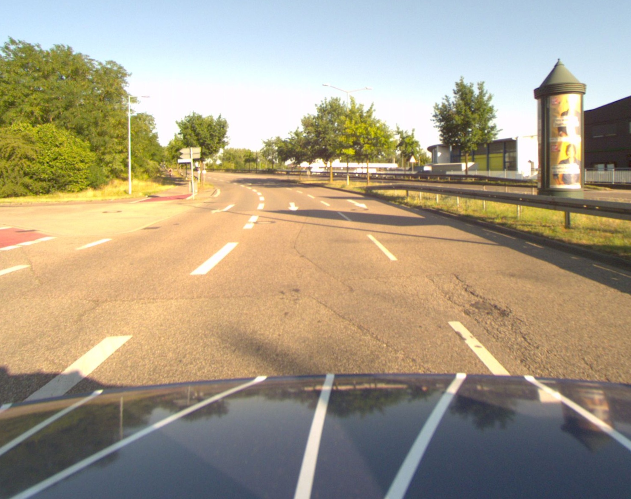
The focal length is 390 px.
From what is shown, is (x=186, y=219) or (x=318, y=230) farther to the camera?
(x=186, y=219)

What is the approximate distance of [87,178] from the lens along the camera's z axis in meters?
35.1

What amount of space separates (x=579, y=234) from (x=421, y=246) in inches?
134

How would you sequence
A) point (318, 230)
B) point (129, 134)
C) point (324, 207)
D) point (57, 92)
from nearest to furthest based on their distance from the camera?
point (318, 230)
point (324, 207)
point (57, 92)
point (129, 134)

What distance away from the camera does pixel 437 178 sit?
151ft

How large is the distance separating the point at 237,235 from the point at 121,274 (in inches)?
171

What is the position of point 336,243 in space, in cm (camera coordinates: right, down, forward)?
(55, -18, 966)

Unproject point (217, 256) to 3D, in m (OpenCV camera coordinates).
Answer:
(-2.10, 0.11, 8.62)

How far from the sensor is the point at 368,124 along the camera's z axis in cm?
3154

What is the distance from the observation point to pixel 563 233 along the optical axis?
27.3 feet

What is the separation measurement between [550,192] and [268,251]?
10927 mm

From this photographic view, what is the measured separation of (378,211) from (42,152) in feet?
89.2

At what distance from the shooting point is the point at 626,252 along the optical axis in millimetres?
6527

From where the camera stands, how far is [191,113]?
40.7 metres

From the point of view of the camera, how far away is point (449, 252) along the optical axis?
8038 mm

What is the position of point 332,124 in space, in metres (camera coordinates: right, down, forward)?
(1.93, -13.74, 41.00)

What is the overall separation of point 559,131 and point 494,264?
956cm

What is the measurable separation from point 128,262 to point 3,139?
95.3 ft

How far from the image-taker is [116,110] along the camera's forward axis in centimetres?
4181

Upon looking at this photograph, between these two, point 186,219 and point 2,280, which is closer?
point 2,280

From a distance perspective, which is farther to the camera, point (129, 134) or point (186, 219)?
point (129, 134)

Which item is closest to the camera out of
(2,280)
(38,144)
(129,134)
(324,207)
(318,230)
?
(2,280)

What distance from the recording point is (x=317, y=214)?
16039 millimetres
